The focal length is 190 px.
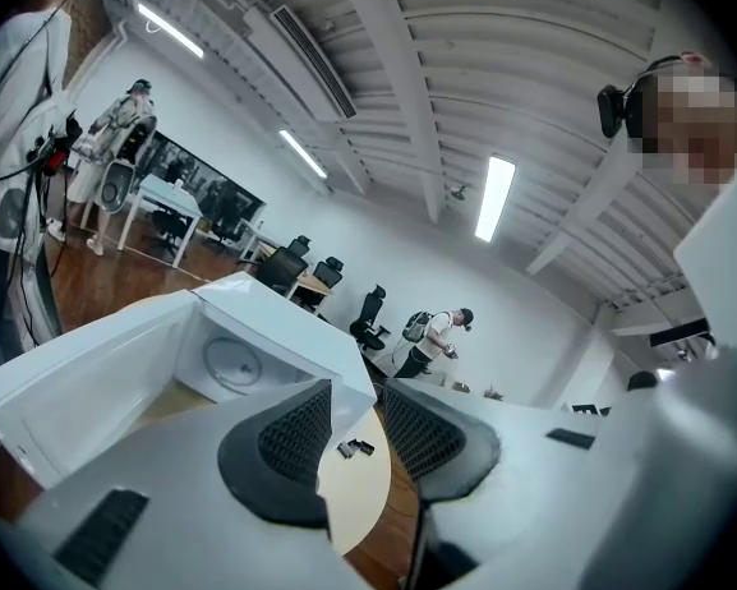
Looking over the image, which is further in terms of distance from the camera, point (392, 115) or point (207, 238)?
point (207, 238)

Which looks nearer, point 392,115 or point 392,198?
point 392,115

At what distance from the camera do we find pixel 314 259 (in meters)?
3.93

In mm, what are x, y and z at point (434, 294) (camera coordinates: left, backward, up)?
(-1038, -2953, 6)

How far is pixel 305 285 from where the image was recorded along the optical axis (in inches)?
89.08

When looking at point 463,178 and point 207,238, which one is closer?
point 463,178

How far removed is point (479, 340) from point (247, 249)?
431.0cm

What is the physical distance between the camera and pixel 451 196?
2.63 metres

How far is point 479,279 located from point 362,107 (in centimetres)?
287.5

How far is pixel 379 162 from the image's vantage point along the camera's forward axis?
9.442 ft

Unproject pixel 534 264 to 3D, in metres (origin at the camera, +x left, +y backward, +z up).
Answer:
(-2.258, -2.173, 0.382)

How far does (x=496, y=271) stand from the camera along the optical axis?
2635 millimetres

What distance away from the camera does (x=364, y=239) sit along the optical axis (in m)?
3.58

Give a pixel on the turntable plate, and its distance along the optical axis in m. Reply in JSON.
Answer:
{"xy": [231, 360], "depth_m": 0.465}

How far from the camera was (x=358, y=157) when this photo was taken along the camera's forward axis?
3.04 meters

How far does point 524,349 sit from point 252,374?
3.20 metres

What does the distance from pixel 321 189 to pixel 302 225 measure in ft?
3.14

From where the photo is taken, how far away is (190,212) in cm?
154.5
